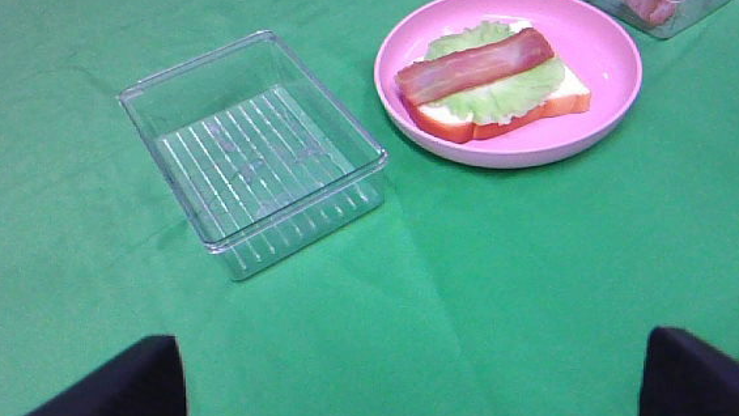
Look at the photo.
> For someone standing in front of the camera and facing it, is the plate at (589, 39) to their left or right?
left
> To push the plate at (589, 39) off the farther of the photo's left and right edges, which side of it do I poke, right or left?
right
